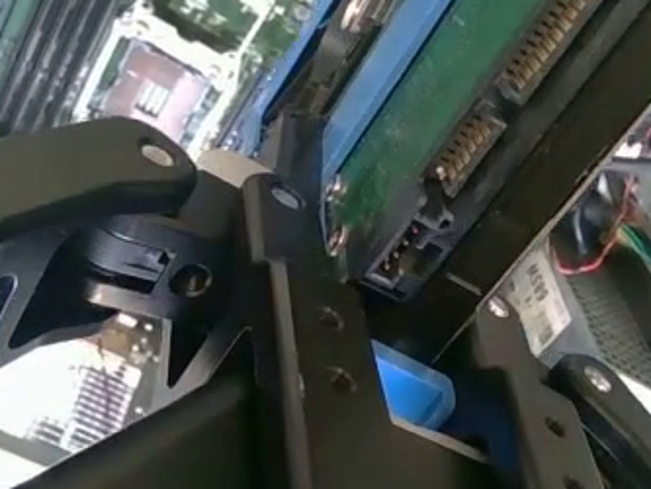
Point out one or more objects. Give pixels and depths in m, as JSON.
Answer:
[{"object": "disk", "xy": [524, 38], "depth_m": 0.102}]

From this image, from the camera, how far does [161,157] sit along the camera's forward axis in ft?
0.351

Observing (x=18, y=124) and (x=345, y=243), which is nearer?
(x=345, y=243)

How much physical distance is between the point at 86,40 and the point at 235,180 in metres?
0.362

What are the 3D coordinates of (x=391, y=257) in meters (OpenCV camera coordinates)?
(0.010, 0.002, 0.117)

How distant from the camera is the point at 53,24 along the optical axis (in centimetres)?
43.9

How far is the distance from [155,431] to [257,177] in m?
0.050

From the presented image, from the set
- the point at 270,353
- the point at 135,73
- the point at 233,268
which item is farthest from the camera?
the point at 135,73

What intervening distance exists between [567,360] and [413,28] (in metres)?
0.059

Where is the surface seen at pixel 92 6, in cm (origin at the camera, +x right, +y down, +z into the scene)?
(-13.2, -13.5, 43.4)

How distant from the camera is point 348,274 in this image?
11.8cm

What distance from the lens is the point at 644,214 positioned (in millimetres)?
394

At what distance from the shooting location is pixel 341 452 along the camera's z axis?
7.6cm

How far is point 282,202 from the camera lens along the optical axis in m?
0.114

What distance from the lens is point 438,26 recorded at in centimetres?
12.4

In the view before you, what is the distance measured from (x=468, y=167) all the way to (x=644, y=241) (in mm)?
353

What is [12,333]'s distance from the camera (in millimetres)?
96

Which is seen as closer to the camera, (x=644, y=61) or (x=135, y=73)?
(x=644, y=61)
